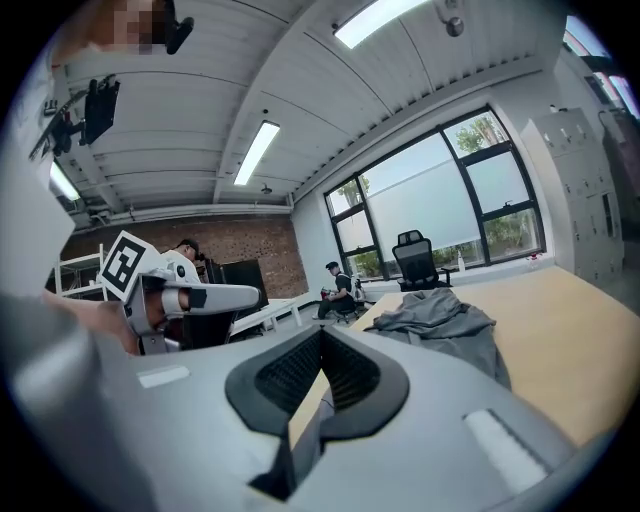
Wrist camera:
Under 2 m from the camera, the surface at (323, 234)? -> no
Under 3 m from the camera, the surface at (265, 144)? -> yes
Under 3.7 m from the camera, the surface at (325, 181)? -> yes
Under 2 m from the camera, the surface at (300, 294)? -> no
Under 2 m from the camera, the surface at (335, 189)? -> no
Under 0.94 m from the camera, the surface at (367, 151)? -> no
